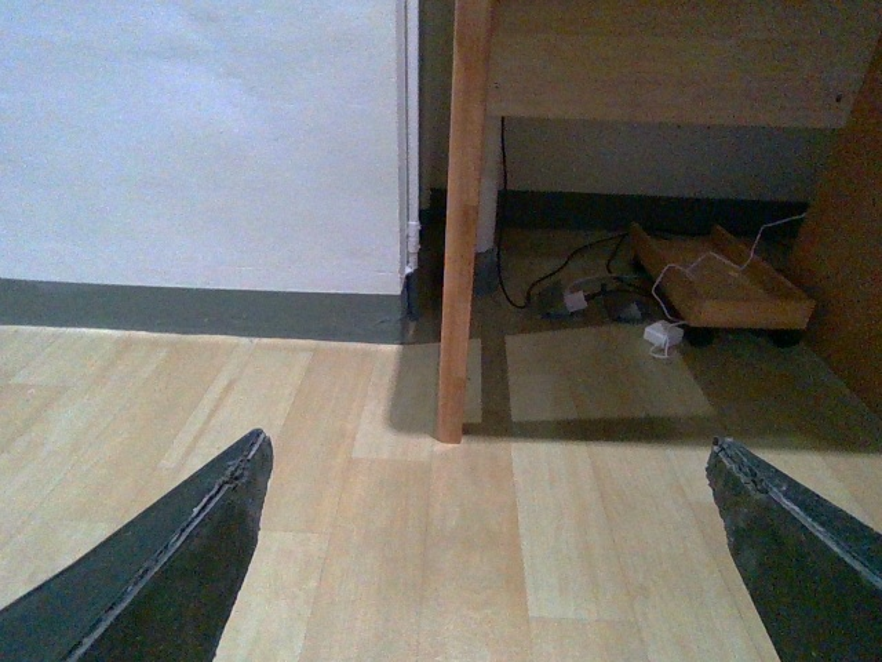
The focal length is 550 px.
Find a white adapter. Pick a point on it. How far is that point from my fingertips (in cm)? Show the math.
Where the fingertips would meet: at (488, 454), depth ≈ 10.2 cm
White adapter: at (663, 334), depth ≈ 111.6 cm
Forward = object depth − fingertip depth = 111.6 − 10.2 = 101.4 cm
Right of the fingertips ≈ 44.5 cm
Down from the fingertips ≈ -3.0 cm
Total distance = √(forward² + right² + down²) = √(101.4² + 44.5² + (-3.0)²) = 110.8 cm
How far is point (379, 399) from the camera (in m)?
0.95
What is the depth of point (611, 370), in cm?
105.7
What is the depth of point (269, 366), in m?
1.01
